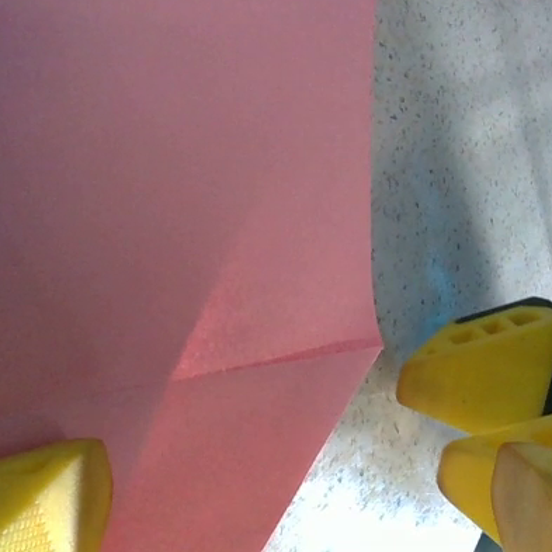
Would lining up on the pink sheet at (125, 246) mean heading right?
No
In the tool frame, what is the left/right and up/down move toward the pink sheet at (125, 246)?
3.6 cm left and 2.6 cm up
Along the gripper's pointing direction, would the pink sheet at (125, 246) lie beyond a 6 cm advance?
No
